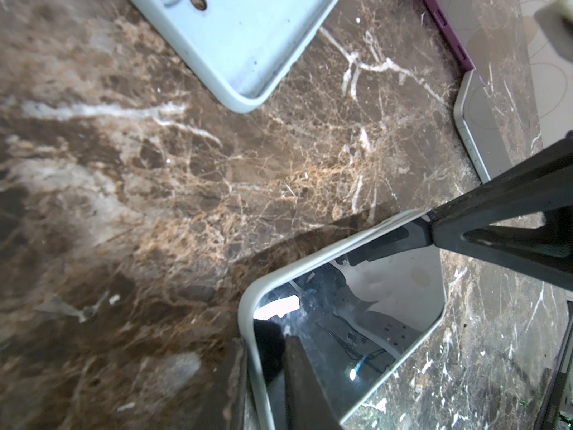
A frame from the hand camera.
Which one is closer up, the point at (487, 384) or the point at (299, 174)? It looks like the point at (299, 174) is nearer.
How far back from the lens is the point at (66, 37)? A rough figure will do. About 7 centimeters from the camera.
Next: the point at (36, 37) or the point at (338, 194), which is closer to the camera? Looks like the point at (36, 37).
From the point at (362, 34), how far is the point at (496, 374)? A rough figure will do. About 32 centimeters, straight-line.
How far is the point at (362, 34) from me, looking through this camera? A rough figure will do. It's about 17 centimeters away.
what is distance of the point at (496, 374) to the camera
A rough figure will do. I'd say 26 centimeters.
